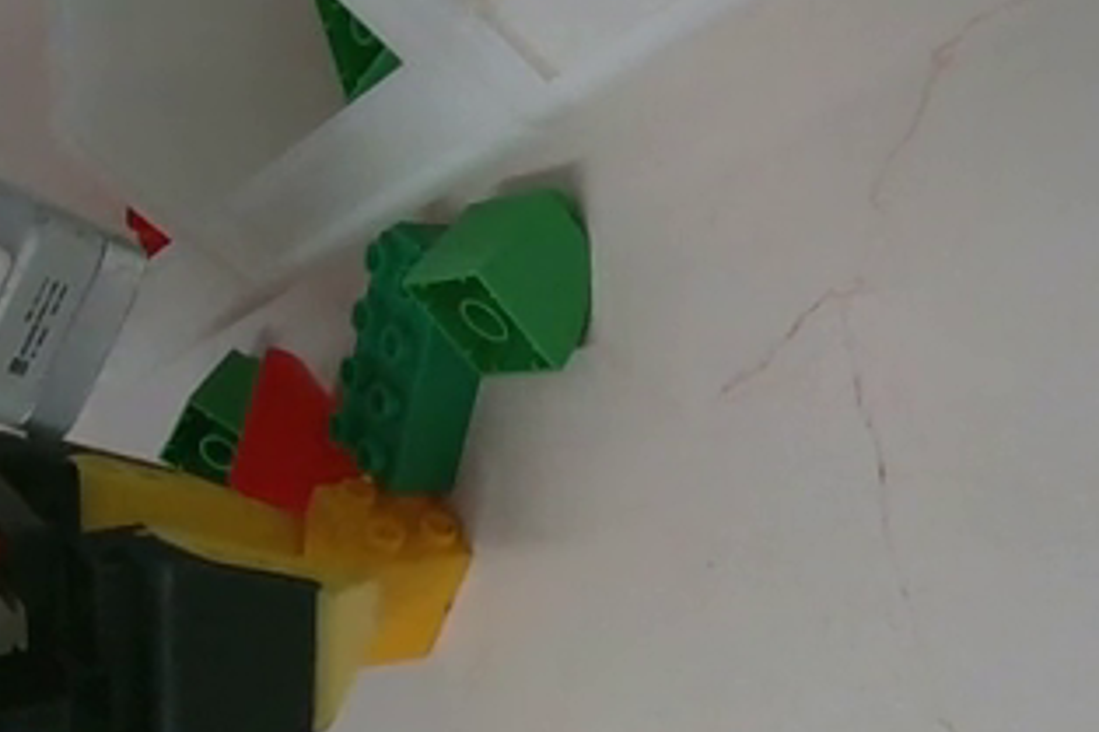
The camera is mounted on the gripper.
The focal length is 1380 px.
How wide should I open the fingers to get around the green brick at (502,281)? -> 4.4cm or so.
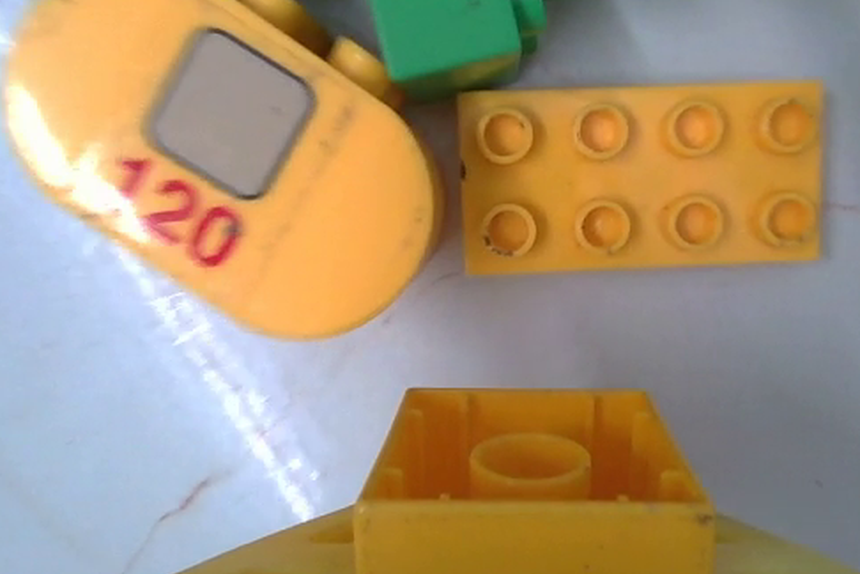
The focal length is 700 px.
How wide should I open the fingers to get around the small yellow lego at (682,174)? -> 3.1cm or so.
